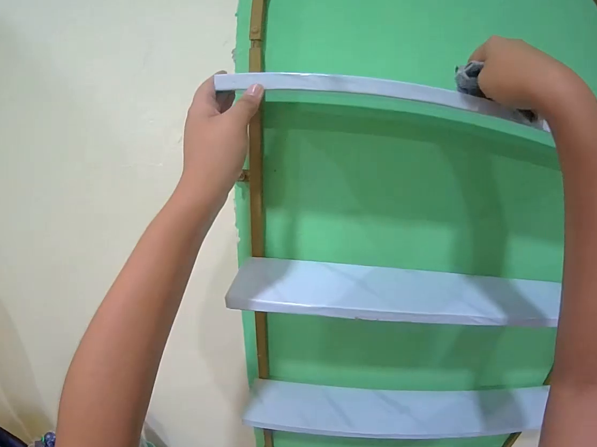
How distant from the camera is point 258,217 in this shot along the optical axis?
17.16 inches

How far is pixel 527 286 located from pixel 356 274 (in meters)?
0.258

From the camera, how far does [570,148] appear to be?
153 millimetres

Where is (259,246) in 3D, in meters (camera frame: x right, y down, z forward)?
(-0.054, 0.032, 0.455)

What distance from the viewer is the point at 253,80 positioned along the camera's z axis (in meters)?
0.289

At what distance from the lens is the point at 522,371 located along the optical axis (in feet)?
1.574

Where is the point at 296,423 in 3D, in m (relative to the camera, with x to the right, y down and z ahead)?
(-0.002, 0.296, 0.426)

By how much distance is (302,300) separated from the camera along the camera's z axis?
355mm

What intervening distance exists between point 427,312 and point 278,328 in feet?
0.881

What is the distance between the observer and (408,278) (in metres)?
0.404

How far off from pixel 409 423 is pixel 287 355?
235mm

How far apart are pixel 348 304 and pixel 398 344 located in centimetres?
21.0

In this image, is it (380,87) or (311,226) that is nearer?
(380,87)

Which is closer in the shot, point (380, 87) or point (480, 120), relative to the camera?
point (380, 87)

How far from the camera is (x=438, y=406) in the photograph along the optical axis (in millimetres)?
451

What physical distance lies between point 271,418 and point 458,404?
320 millimetres

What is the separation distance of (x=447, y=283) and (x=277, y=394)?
0.313 m

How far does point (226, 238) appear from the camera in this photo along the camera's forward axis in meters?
0.543

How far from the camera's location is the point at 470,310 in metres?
0.342

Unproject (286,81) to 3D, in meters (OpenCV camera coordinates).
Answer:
(-0.011, -0.133, 0.287)
